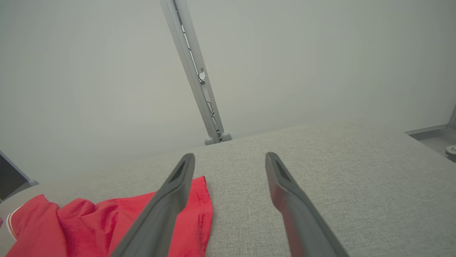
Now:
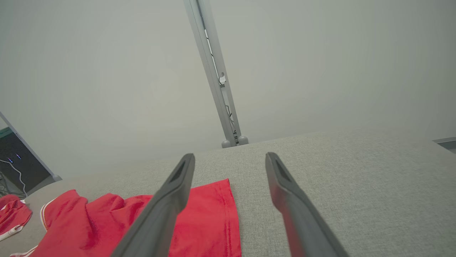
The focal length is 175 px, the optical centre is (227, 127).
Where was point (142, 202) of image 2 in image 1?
[116, 206]
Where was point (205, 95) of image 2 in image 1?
[185, 92]
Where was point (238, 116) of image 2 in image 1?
[220, 112]
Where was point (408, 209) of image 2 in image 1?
[377, 201]
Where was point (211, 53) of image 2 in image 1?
[189, 47]
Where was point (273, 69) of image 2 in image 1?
[253, 64]
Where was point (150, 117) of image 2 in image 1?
[129, 116]
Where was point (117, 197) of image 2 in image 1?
[86, 202]
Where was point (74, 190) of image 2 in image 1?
[42, 196]
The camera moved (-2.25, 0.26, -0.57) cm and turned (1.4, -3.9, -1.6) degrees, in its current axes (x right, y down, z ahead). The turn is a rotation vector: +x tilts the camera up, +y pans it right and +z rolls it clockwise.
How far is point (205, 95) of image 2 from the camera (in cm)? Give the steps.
Match in image 1: (185, 92)
Lens distortion: small
Without the rotation = (185, 92) rotated by (-1.4, 3.9, 1.6) degrees = (198, 96)
Shift in x = 198 - 205 = -7 px, too small to triangulate
Depth by eye ≈ 64.6 cm
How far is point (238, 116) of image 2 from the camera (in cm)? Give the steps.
Match in image 1: (220, 112)
Lens distortion: small
Without the rotation = (220, 112) rotated by (-1.4, 3.9, 1.6) degrees = (232, 116)
Shift in x = 232 - 238 = -6 px, too small to triangulate
Depth by eye ≈ 68.8 cm
